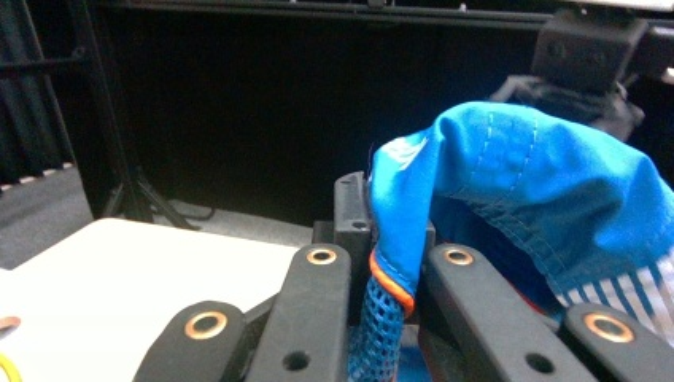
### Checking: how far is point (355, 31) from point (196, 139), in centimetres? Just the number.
81.9

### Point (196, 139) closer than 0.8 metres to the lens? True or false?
false

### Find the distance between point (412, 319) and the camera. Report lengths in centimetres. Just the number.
8.1

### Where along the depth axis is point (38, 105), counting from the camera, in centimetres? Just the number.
191.8

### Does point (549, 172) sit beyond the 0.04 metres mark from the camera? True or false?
true

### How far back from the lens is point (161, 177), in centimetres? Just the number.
164.3

